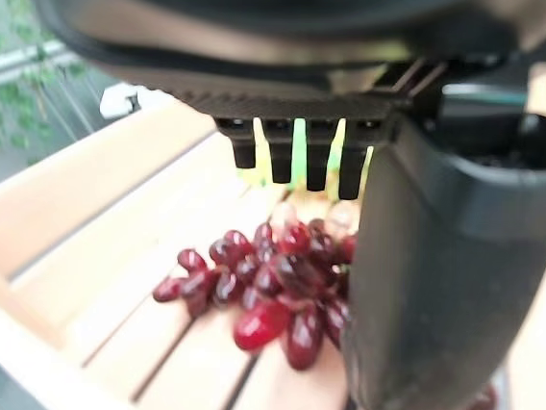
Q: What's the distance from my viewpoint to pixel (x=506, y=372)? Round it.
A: Approximately 14 cm.
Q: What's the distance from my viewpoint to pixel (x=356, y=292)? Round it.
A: Approximately 9 cm.
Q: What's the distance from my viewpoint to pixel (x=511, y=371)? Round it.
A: Approximately 14 cm.
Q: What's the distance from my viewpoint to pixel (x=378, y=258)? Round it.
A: Approximately 7 cm.
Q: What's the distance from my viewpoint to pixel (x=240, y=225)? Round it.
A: Approximately 30 cm.
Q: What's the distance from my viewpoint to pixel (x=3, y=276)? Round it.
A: Approximately 24 cm.
